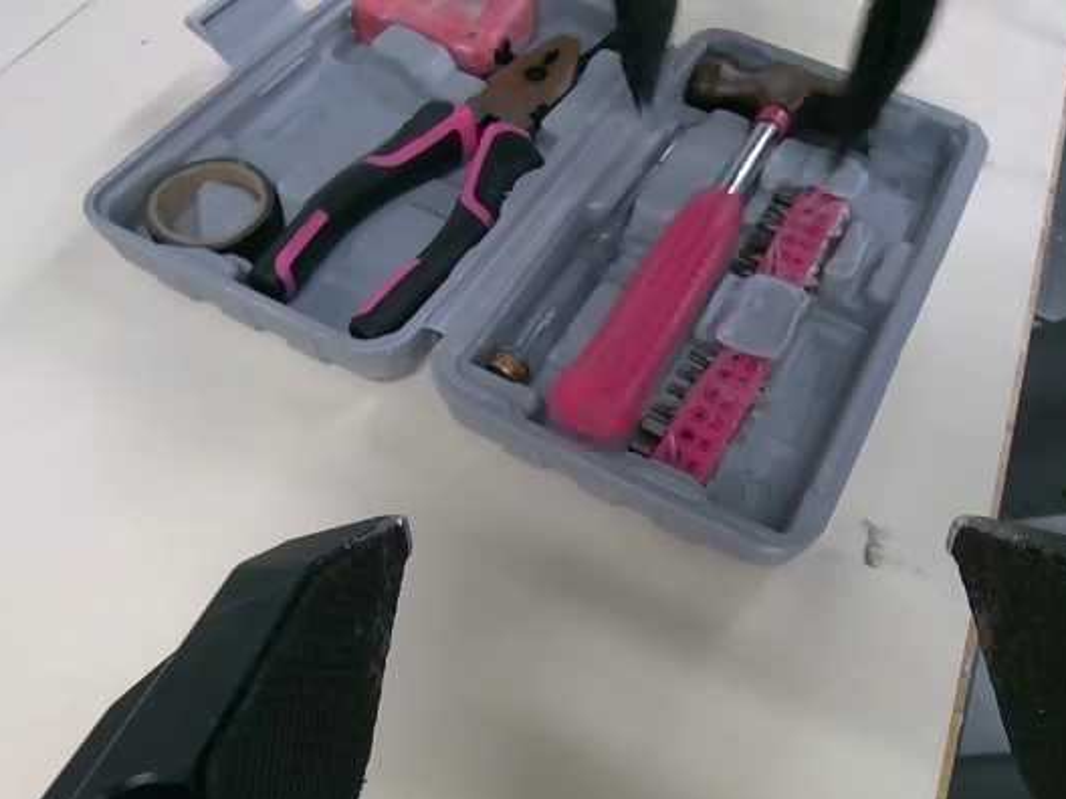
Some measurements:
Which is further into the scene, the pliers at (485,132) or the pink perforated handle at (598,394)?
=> The pliers
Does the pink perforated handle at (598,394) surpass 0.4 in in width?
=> Yes
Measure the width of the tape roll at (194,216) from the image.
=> 4.3 cm
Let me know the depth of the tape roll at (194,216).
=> 25.6 cm
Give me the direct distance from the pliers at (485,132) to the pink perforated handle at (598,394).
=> 11.4 cm
